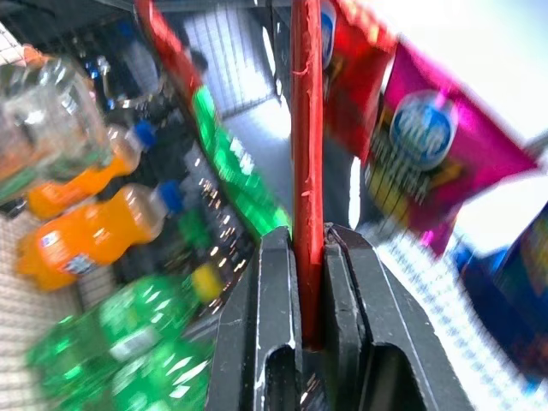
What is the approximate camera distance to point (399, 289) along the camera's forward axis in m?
0.066

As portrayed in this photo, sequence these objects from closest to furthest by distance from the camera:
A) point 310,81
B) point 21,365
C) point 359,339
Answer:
1. point 359,339
2. point 310,81
3. point 21,365

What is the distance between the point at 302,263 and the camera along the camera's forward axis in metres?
0.076

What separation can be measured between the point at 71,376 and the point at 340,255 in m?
0.279

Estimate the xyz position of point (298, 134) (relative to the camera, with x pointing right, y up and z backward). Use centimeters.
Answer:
(0.7, 1.7, -8.1)

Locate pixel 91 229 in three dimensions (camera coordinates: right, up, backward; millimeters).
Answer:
(-160, -22, -305)

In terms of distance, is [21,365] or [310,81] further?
[21,365]

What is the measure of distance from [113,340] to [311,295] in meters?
0.242

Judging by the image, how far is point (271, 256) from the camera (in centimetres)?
7.5

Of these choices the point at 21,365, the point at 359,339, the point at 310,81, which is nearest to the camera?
the point at 359,339

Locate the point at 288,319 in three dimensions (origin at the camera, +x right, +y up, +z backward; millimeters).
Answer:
(4, -21, -62)

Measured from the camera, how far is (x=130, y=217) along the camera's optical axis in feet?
1.029

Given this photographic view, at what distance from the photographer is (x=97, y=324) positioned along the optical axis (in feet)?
0.886

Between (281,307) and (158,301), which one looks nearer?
(281,307)

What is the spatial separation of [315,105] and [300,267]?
0.126 ft

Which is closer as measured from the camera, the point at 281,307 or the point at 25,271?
the point at 281,307

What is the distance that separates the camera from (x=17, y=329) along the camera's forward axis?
27.0 cm

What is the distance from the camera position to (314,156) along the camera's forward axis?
79 mm

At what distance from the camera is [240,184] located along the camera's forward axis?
0.484ft

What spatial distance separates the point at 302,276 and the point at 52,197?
35.6cm

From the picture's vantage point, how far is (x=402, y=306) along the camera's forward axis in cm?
6.4
